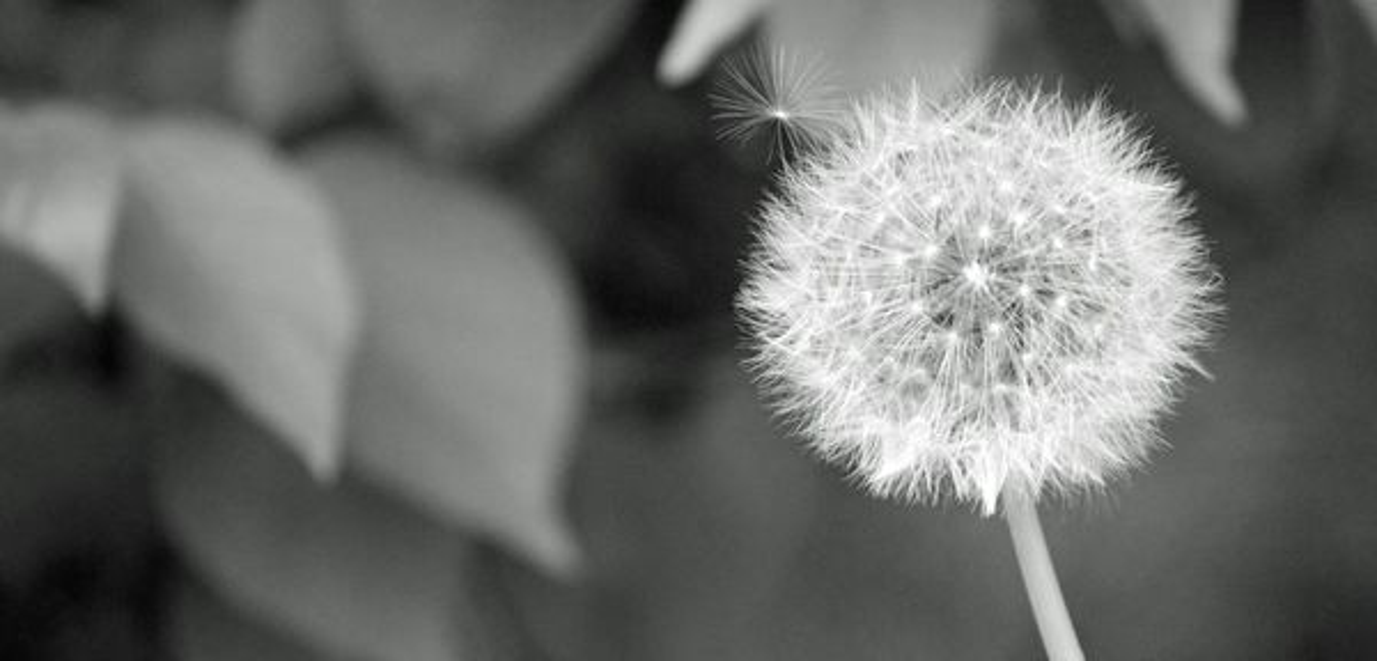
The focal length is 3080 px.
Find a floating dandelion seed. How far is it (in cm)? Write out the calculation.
Location: (774, 99)
Edges: (714, 88), (841, 115)
Apparent size = √((841 - 714)² + (115 - 88)²) = 130 px
True size ≈ 1.3 cm
Depth = focal length × true size / apparent size = 3080 × 1.3 / 130 = 30.8 cm
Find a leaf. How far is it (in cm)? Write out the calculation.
Location: (457, 347)
Edges: (389, 145), (531, 558)
Apparent size = √((531 - 389)² + (558 - 145)²) = 437 px
True size ≈ 6.5 cm
Depth = focal length × true size / apparent size = 3080 × 6.5 / 437 = 45.8 cm
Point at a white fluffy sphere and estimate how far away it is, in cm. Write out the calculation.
Location: (978, 297)
Edges: (740, 301), (1212, 288)
Apparent size = √((1212 - 740)² + (301 - 288)²) = 472 px
True size ≈ 4.0 cm
Depth = focal length × true size / apparent size = 3080 × 4.0 / 472 = 26.1 cm
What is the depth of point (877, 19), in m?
0.423
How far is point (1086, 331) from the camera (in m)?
0.256
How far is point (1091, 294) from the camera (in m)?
0.257
